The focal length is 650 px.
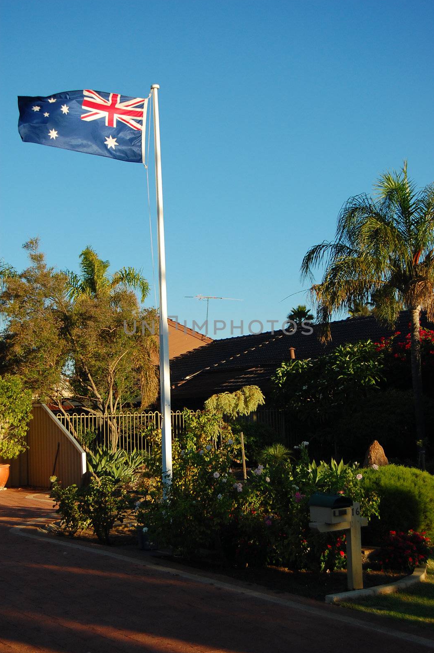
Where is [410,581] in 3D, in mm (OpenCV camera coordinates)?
(2184, 2877, 7291)

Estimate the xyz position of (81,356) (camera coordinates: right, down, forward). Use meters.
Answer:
(-4.16, 0.91, 19.80)

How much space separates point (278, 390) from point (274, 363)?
2866 mm

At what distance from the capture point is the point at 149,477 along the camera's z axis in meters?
9.43

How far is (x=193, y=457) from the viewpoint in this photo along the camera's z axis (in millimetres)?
8785

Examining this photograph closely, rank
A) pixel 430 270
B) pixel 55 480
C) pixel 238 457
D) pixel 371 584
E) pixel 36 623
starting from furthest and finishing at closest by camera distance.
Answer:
pixel 238 457, pixel 430 270, pixel 55 480, pixel 371 584, pixel 36 623

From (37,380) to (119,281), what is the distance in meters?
6.35

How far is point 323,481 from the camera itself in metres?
8.17

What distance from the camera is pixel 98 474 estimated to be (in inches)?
475

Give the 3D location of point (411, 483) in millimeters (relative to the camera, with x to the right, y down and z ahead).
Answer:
(2749, 2212, 9138)

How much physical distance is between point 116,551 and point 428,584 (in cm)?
413

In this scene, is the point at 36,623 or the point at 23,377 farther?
the point at 23,377

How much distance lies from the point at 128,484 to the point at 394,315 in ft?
25.1

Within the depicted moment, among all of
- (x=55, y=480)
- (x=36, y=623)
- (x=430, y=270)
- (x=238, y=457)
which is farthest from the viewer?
(x=238, y=457)

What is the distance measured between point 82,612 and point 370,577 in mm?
3457

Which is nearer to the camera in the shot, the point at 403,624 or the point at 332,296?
the point at 403,624

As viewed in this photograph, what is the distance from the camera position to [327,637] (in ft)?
18.2

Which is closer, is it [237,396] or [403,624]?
[403,624]

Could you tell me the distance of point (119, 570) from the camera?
25.6 ft

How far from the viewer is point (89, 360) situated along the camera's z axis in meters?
20.0

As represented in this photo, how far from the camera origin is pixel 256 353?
26331 millimetres

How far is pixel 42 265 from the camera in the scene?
1971 cm

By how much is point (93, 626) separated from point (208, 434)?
181 inches
